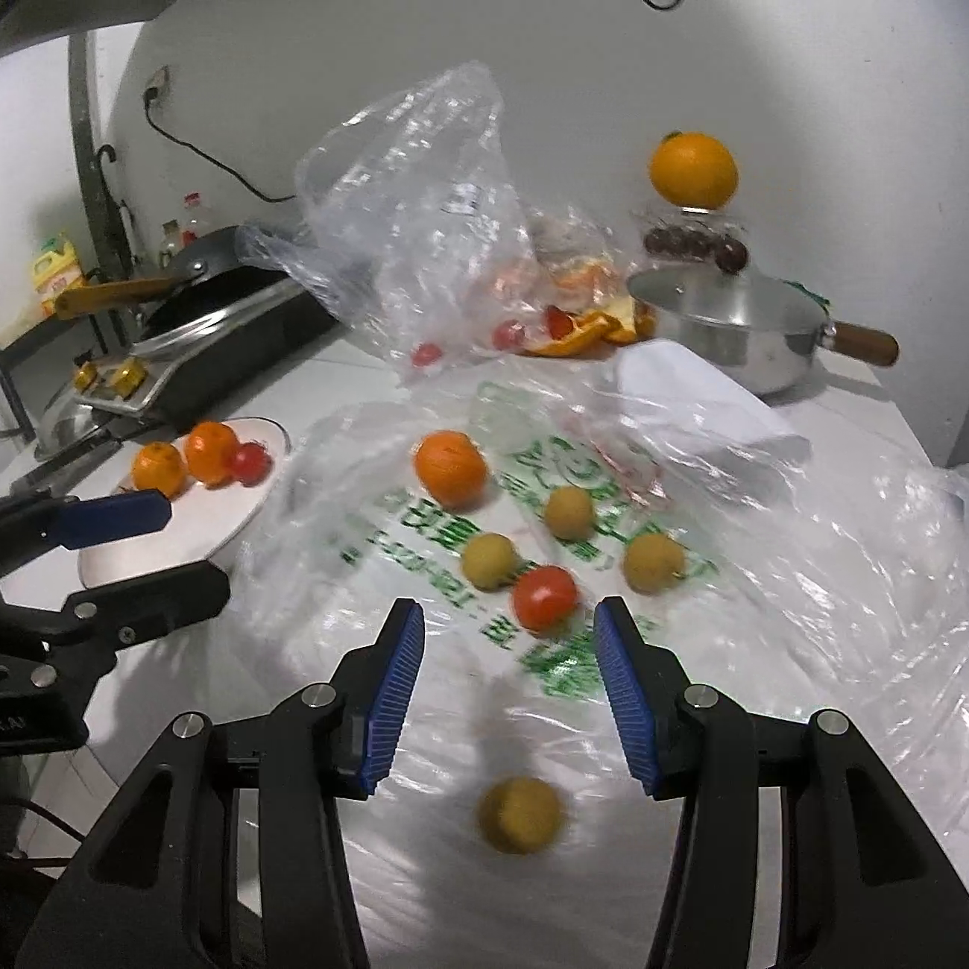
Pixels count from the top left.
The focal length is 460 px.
Q1. Which has the narrower real-world width, the round yellow fruit near column 694, row 169 or the cherry tomato near column 545, row 593?
A1. cherry tomato

Q2. Answer up or down. In the frame, which way is the round yellow fruit near column 694, row 169 from the white plate near column 206, row 516?
A2. up

Q3. Looking at the cherry tomato near column 545, row 593, would the round yellow fruit near column 694, row 169 have to come closer to the camera or go farther from it to end up there?
A3. closer

Q4. When the white plate near column 206, row 516 is moved to the round yellow fruit near column 694, row 169, does it go right or left in the photo?
A4. right

Q5. From the cherry tomato near column 545, row 593, which vertical direction in the image leads to the round yellow fruit near column 694, row 169? Say up or down.
A5. up

